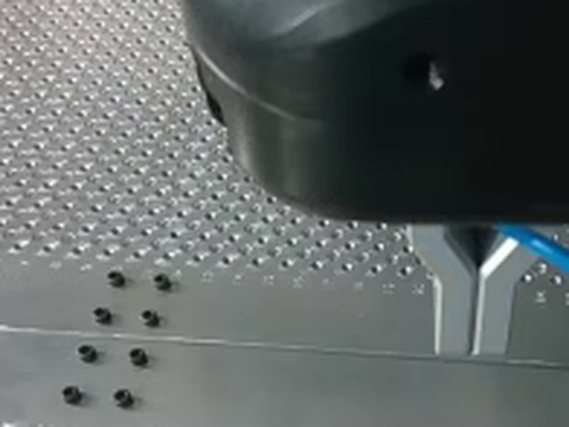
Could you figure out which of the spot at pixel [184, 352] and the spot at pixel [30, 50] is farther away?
spot at pixel [30, 50]
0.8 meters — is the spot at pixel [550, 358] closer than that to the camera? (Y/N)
Y
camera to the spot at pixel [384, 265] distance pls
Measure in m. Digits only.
0.59
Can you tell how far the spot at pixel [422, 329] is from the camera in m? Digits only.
0.54
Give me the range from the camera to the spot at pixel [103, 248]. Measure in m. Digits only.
0.62
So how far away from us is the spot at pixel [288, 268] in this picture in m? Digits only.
0.59
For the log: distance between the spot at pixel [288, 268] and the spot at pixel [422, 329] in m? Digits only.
0.10
